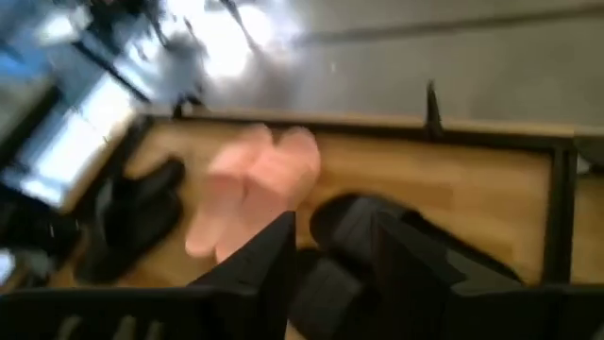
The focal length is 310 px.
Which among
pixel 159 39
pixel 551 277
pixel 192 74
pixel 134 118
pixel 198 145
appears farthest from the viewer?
pixel 159 39

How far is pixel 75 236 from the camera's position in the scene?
683 mm

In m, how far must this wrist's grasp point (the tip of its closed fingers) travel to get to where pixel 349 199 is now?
0.308

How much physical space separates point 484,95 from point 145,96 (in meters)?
2.839

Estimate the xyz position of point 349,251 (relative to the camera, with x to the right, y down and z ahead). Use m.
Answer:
(0.048, 0.095, 0.357)

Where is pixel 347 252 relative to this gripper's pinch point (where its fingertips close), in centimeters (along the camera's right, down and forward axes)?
(3.5, 7.8, 24.8)

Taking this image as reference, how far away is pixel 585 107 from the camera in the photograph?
1.225 meters

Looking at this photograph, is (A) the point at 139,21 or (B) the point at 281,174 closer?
(B) the point at 281,174

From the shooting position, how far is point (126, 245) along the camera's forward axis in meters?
0.575

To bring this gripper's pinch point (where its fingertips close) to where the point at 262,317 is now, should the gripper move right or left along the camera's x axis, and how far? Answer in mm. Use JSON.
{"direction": "left", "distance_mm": 19}

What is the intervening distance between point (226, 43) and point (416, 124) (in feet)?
9.026

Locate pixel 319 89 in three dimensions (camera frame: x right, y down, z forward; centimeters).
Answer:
(7.0, -51.9, 195.7)

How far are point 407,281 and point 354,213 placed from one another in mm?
310

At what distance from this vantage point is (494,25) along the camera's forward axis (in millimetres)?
1648

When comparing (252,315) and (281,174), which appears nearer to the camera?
(252,315)

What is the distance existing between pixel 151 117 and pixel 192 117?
0.515ft

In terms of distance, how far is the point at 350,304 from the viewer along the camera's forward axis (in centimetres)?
32.7

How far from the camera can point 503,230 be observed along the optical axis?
1.169ft

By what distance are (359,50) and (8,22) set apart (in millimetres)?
3136

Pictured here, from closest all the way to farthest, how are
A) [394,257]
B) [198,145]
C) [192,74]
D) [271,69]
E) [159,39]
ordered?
[394,257] < [198,145] < [271,69] < [192,74] < [159,39]

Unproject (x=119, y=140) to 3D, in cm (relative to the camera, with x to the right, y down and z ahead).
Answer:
(-50.7, -8.1, 81.3)

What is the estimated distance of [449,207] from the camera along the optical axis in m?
0.396

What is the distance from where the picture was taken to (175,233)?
578 millimetres

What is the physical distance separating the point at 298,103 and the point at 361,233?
1.693 m

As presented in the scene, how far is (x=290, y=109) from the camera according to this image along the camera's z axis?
77.78 inches

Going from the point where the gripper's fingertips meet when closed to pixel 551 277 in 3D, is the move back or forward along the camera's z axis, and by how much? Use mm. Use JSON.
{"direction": "forward", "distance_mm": 196}

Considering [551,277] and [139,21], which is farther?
[139,21]
